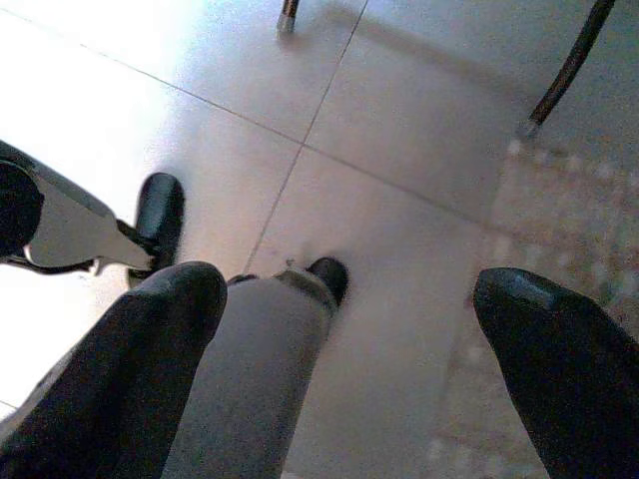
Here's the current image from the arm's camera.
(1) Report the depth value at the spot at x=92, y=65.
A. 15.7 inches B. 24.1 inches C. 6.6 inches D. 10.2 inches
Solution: B.
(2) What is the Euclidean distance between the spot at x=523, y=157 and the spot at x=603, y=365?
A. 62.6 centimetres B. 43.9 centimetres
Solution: A.
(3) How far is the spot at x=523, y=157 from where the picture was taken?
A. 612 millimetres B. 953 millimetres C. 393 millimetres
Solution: A.
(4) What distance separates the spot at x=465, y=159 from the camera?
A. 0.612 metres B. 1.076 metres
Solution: A.
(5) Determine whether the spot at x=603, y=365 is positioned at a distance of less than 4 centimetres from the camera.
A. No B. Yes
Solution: A.
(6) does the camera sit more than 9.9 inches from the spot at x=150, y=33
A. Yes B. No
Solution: A.
